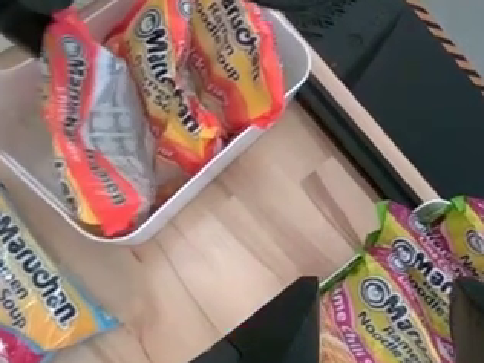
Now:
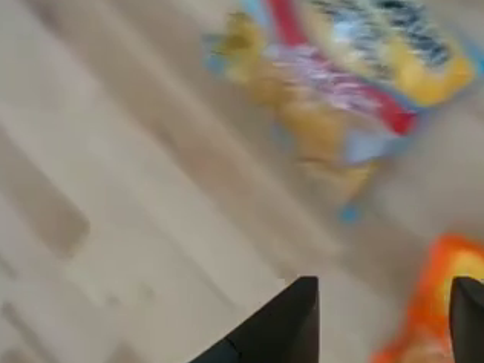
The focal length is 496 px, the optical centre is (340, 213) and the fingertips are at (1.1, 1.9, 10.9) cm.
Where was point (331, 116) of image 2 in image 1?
out of view
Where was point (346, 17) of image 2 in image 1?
out of view
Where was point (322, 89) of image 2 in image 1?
out of view
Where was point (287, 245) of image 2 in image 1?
out of view
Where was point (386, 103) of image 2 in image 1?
[14, 344]
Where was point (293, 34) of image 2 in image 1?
out of view
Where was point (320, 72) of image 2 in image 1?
out of view
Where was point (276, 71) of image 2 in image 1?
out of view
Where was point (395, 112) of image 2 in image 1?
[22, 352]
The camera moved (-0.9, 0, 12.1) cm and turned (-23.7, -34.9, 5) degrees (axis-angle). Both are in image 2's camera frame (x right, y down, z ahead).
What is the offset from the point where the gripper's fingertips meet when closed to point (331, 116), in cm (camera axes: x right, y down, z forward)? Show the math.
In image 1: out of view, so can't triangulate
Depth: about 25.8 cm
Right of the camera = (x - centre x) * depth / focal length = (331 - 340) * 25.8 / 496 = -0.5 cm
Down from the camera = (y - centre y) * depth / focal length = (116 - 213) * 25.8 / 496 = -5.0 cm
Offset = (right, down, depth) - fingertips = (-0.5, -5.0, 25.8) - (1.1, 1.9, 10.9) = (-1.6, -6.9, 14.9) cm
Between the fingers? no
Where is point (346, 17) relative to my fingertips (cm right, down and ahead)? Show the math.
In image 1: out of view, so can't triangulate
Depth: about 24.9 cm
Right of the camera = (x - centre x) * depth / focal length = (346 - 340) * 24.9 / 496 = 0.3 cm
Down from the camera = (y - centre y) * depth / focal length = (17 - 213) * 24.9 / 496 = -9.8 cm
Offset = (right, down, depth) - fingertips = (0.3, -9.8, 24.9) - (1.1, 1.9, 10.9) = (-0.8, -11.7, 14.0) cm
Between the fingers? no
